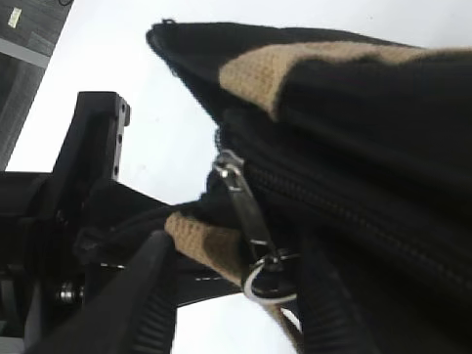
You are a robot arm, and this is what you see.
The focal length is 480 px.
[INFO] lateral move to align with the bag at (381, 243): right 1.1 in
